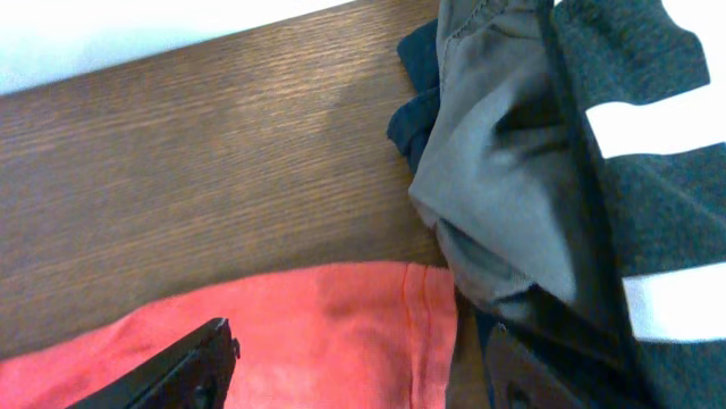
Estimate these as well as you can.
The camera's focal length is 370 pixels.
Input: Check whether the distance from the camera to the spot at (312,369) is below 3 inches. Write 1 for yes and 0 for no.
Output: 0
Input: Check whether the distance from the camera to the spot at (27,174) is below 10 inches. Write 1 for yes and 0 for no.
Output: 1
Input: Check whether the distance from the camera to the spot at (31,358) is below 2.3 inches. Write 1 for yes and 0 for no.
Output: 0
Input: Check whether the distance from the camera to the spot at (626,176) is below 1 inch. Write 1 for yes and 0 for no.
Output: 0
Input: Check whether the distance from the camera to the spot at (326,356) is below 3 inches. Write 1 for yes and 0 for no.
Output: 0
